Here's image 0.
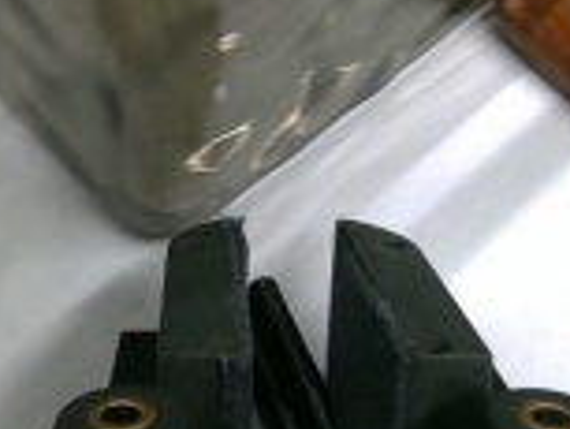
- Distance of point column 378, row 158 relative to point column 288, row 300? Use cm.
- 4.0 cm
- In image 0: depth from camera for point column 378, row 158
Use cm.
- 13.5 cm
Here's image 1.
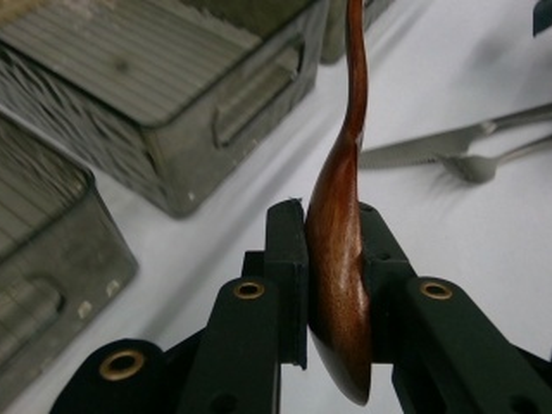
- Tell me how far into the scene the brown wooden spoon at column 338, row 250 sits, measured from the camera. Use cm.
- 8.0 cm
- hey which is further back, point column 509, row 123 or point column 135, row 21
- point column 135, row 21
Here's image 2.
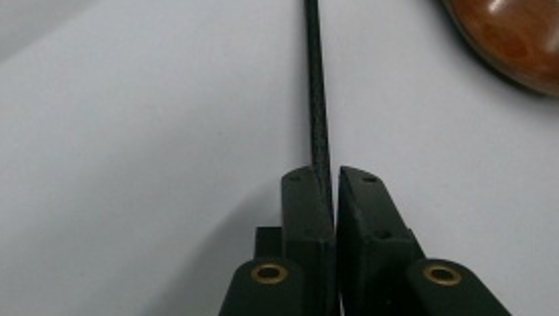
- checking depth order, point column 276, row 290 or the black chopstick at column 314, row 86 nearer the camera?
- point column 276, row 290
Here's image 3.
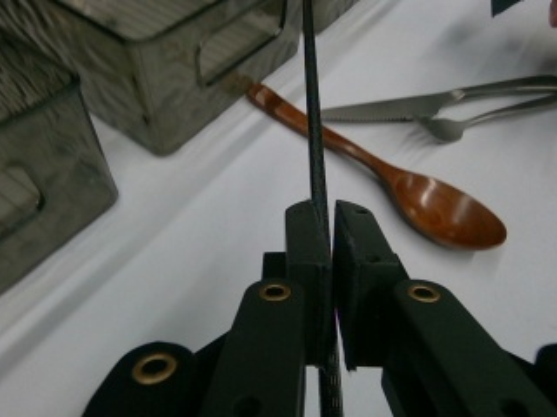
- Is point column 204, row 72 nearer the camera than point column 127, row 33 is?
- yes
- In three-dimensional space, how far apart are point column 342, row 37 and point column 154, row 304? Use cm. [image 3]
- 26.0 cm
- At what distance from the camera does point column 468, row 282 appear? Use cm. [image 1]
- 20.5 cm
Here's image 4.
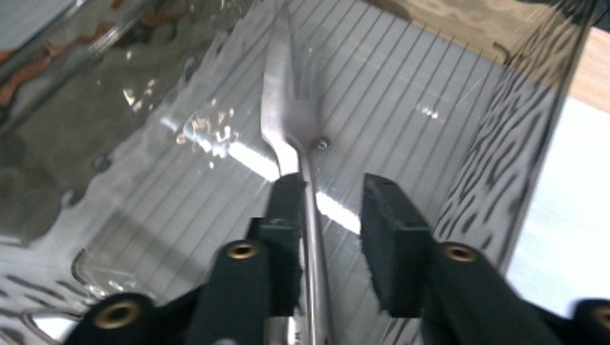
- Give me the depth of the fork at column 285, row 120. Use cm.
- 18.9 cm
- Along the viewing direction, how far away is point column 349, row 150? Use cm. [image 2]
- 13.4 cm
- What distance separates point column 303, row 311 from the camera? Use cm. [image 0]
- 10.2 cm
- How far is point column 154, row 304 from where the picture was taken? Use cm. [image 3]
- 18.3 cm
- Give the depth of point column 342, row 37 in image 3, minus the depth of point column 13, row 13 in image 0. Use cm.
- 21.7 cm
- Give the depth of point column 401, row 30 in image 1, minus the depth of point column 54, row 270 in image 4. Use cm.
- 16.7 cm
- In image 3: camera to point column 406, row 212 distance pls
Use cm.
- 21.0 cm
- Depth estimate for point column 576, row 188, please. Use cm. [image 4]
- 17.9 cm
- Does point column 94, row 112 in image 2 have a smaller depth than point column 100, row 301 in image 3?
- yes
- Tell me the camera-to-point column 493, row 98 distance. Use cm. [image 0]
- 14.4 cm
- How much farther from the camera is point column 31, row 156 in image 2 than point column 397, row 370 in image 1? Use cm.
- 5.2 cm
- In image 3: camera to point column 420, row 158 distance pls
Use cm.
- 24.9 cm
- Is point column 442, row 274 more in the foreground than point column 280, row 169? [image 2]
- yes
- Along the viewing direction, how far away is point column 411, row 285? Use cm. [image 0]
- 8.3 cm
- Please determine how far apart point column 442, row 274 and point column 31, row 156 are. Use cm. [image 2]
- 11.3 cm
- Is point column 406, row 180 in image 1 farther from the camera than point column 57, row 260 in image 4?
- yes
